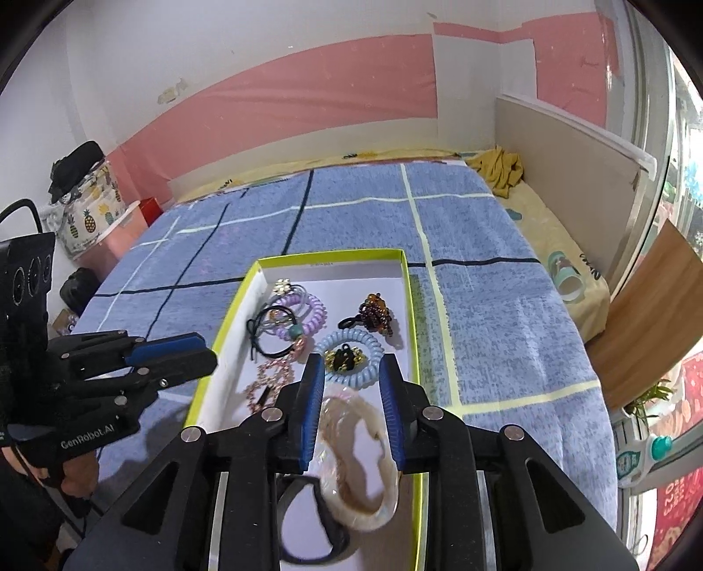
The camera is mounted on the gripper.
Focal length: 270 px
Q1. Say how far the point at (441, 244) is from the point at (455, 90). Give it in mm.
A1. 1202mm

Q2. which one is more distant the point at (154, 429) or the point at (207, 366)
A2. the point at (154, 429)

Q3. How long would a straight line from the point at (535, 271) to the point at (207, 366) be? Give it in mm.
A3. 305mm

Q4. Check whether the distance from the camera to the point at (352, 92) exceeds 800mm. Reply YES or NO.
A4. YES

Q5. Q: distance between the point at (494, 455) and the point at (154, 429)? Give it in mm.
A5. 258mm

Q6. Which of the point at (494, 455) and the point at (441, 244) is at the front, depth-wise?
A6. the point at (494, 455)

Q7. Would the point at (535, 271) be farther from the viewpoint than the point at (455, 90)? Reply YES or NO.
A7. NO

